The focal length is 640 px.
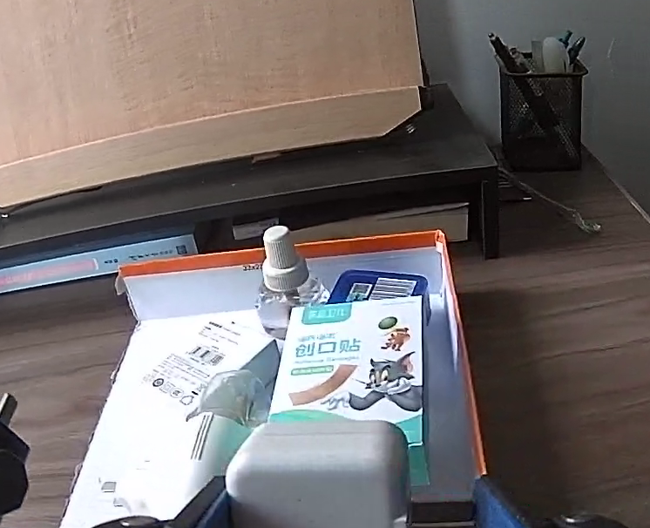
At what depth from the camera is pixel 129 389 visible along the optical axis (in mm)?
415

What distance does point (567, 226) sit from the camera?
50.3 centimetres

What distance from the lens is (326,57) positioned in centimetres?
48.1

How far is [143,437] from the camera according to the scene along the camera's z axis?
0.373 metres

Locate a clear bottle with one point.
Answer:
(284, 282)

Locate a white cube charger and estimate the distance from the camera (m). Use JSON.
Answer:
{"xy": [317, 509], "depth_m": 0.123}

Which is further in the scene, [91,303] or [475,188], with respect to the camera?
[91,303]

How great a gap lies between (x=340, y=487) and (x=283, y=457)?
0.042ft

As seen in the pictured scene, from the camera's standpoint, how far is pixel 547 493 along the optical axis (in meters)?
0.299

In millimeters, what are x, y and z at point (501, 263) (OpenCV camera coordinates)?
(131, -2, 474)

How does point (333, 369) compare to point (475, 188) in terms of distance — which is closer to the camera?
point (333, 369)

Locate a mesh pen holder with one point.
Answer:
(540, 113)

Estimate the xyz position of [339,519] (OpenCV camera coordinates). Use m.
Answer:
(0.003, 0.051, 0.123)

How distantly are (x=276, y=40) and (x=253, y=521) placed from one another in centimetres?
41.8

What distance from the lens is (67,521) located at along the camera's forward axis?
32.6 centimetres

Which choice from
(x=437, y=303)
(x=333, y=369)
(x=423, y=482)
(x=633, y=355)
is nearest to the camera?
(x=423, y=482)

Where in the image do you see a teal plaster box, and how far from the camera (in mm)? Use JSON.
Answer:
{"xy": [349, 369], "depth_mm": 301}

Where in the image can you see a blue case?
(379,286)

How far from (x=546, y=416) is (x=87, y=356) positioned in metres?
0.322

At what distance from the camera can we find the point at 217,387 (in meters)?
0.360

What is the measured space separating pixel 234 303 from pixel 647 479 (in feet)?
0.979

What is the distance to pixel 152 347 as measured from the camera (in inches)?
17.67
